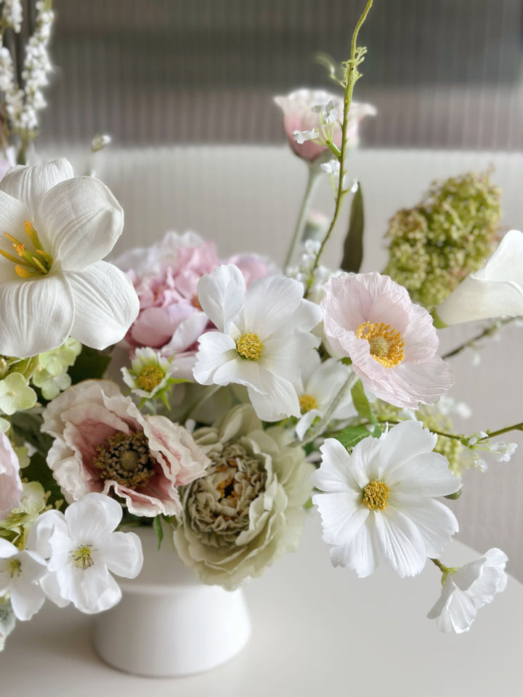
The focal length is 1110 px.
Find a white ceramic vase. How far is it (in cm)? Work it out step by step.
Location: (171, 618)
Endpoints: (95, 617), (249, 621)
Apparent size = √((249 − 95)² + (621 − 617)²) = 154 px
Actual size ≈ 9.9 cm
Depth = focal length × actual size / apparent size = 1110 × 9.9 / 154 = 71.4 cm
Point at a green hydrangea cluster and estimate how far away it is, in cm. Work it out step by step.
Location: (443, 237)
Endpoints: (405, 287), (488, 172)
Apparent size = √((488 − 405)² + (287 − 172)²) = 142 px
Actual size ≈ 10.0 cm
Depth = focal length × actual size / apparent size = 1110 × 10.0 / 142 = 78.2 cm
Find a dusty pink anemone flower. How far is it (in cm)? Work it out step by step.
Location: (119, 449)
Endpoints: (45, 412), (189, 483)
Apparent size = √((189 − 45)² + (483 − 412)²) = 161 px
Actual size ≈ 9.0 cm
Depth = focal length × actual size / apparent size = 1110 × 9.0 / 161 = 62.0 cm
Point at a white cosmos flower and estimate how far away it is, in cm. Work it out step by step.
Location: (386, 501)
Endpoints: (367, 575), (406, 421)
Apparent size = √((406 − 367)² + (575 − 421)²) = 159 px
Actual size ≈ 8.1 cm
Depth = focal length × actual size / apparent size = 1110 × 8.1 / 159 = 56.5 cm
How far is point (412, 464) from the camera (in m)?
0.567
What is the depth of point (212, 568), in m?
0.643
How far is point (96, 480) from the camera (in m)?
0.619
